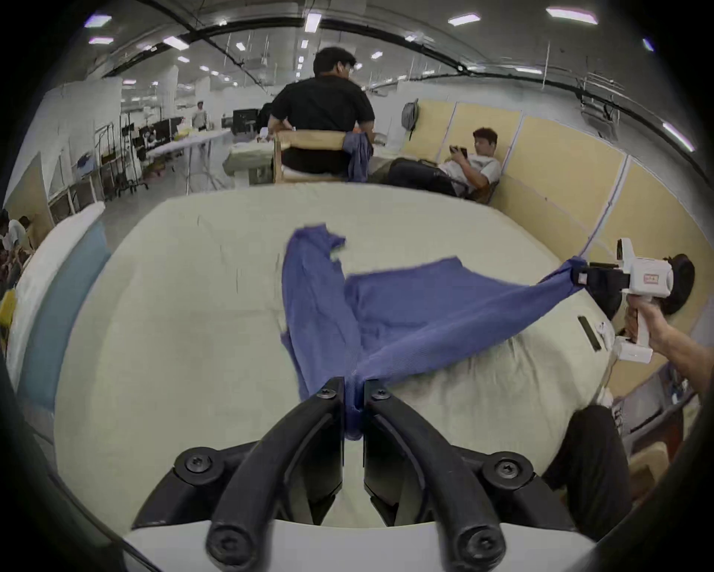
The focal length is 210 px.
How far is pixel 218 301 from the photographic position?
1.103 feet

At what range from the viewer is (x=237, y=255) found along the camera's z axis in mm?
433

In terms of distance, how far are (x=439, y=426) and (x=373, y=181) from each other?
81.02 inches

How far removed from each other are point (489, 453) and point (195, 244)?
2.463 feet

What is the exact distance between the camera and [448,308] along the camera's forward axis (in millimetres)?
389

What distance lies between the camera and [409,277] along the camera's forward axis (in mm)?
451

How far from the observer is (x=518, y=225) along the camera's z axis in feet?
3.520

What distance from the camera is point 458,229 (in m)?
0.744

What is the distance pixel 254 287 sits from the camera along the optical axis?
1.233 feet

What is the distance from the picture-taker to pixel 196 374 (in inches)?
9.32

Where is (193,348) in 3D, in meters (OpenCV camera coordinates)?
(-0.260, 0.098, 0.262)

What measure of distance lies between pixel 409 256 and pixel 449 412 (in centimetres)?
38.1

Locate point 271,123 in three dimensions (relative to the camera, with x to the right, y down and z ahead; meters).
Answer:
(-0.483, -0.923, 0.896)

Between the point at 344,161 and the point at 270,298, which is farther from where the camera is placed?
the point at 344,161

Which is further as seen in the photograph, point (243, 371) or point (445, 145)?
point (445, 145)

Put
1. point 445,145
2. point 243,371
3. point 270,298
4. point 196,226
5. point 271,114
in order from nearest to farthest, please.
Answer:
point 243,371 < point 270,298 < point 196,226 < point 271,114 < point 445,145

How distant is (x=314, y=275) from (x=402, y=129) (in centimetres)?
352.2

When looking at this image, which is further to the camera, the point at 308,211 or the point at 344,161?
the point at 344,161

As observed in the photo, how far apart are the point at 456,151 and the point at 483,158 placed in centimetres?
24.0

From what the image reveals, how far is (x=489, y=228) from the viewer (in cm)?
85.7

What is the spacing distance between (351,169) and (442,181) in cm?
72.0

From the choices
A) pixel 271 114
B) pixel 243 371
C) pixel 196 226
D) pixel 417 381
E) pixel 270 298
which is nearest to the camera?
pixel 243 371

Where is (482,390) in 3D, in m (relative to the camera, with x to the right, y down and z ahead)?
(0.215, 0.176, 0.293)
